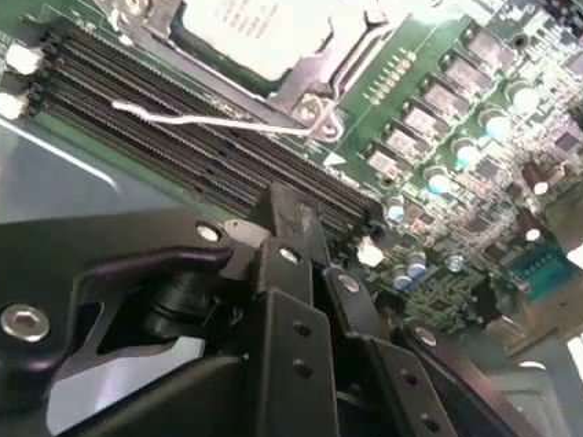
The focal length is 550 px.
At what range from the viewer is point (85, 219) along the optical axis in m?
0.096

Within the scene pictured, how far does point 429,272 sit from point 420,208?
0.038m

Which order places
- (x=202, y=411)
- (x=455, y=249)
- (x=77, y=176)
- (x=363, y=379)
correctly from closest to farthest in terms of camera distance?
(x=202, y=411) < (x=363, y=379) < (x=77, y=176) < (x=455, y=249)

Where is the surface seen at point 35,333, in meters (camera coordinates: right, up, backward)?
(-0.034, -0.015, -0.068)

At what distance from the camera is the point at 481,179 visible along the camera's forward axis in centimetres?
22.0

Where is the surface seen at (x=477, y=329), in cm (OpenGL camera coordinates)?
(8.7, -5.2, -25.9)

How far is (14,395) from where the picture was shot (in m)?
0.066

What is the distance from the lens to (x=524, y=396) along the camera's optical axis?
205mm

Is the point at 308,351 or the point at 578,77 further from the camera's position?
the point at 578,77

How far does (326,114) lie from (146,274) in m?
0.120

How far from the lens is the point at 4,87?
0.187 meters

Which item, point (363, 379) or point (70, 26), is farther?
point (70, 26)

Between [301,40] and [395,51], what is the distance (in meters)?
0.033

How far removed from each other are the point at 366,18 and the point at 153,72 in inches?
3.05

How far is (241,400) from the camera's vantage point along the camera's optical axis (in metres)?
0.080

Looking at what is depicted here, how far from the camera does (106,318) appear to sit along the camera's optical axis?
0.096 meters

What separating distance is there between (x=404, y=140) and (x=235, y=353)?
0.429 ft

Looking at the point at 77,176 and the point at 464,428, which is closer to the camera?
the point at 464,428

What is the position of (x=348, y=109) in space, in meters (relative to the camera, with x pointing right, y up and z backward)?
(0.021, 0.040, -0.205)

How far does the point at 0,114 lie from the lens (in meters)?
0.207

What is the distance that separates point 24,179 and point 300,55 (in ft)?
0.360

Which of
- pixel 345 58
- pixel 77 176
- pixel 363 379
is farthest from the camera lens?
pixel 77 176

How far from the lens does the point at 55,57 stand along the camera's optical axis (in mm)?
189
